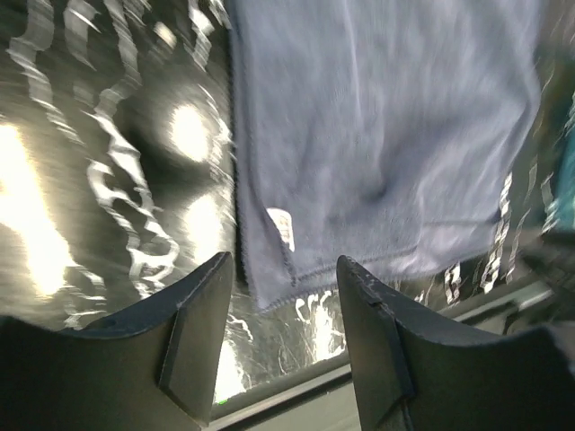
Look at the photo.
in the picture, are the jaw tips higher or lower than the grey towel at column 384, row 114 Lower
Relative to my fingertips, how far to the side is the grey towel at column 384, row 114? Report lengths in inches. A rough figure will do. 3 inches to the right
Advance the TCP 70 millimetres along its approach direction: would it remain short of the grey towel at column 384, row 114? Yes
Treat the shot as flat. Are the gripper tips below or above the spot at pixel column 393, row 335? Above
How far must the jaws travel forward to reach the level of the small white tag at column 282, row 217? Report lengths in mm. 79 millimetres
